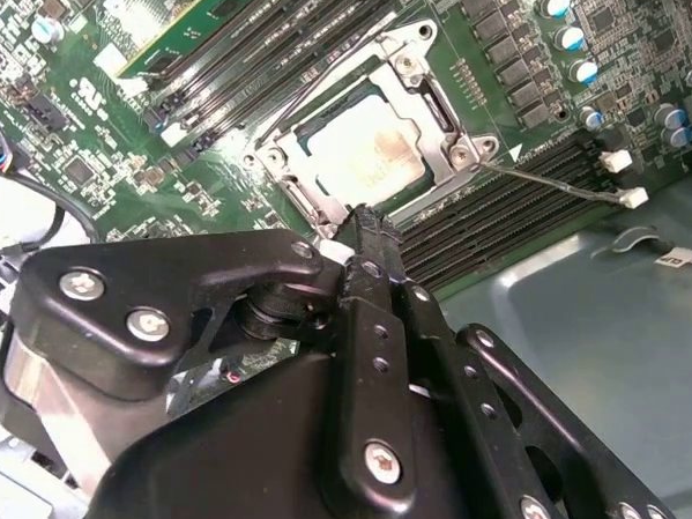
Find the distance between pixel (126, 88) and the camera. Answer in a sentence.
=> Pixel (126, 88) is at a depth of 180 mm.
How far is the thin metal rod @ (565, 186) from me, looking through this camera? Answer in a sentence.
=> From where the picture was taken, the thin metal rod @ (565, 186) is about 210 mm away.
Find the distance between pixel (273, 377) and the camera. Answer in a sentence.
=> The range from the camera to pixel (273, 377) is 77 mm.
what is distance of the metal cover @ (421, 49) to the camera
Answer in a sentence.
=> From the viewpoint of this photo, the metal cover @ (421, 49) is 186 mm away.
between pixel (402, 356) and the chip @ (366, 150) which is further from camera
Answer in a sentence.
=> Of the two, pixel (402, 356) and the chip @ (366, 150), the farther is the chip @ (366, 150).
